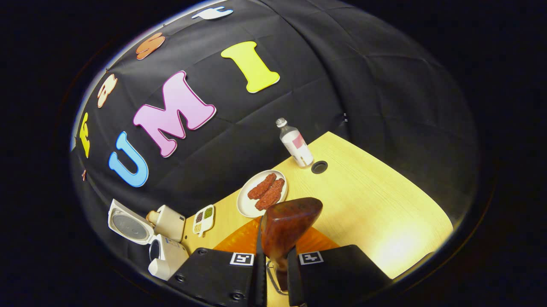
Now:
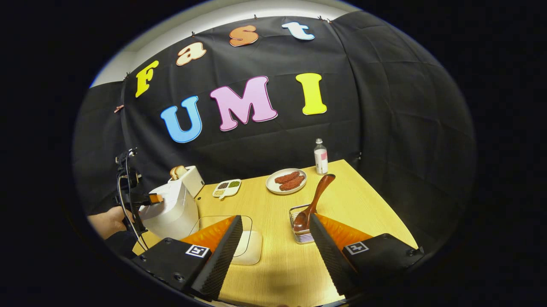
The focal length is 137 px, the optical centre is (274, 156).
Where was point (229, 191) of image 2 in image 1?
[206, 224]
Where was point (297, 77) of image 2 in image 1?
[223, 54]
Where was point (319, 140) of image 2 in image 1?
[281, 122]
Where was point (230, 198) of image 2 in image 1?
[210, 233]
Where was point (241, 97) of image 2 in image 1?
[163, 109]
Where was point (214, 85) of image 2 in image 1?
[133, 109]
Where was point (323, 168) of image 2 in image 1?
[304, 157]
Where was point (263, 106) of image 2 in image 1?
[194, 106]
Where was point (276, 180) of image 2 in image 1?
[249, 195]
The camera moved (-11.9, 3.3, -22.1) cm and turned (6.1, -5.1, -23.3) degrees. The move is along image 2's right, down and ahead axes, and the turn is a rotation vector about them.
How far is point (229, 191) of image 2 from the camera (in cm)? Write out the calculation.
Match in image 1: (206, 224)
Lens distortion: too large to triangulate
Estimated depth ~ 66.9 cm
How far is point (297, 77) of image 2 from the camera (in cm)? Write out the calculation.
Match in image 1: (223, 54)
Lens distortion: too large to triangulate
Estimated depth ~ 68.4 cm
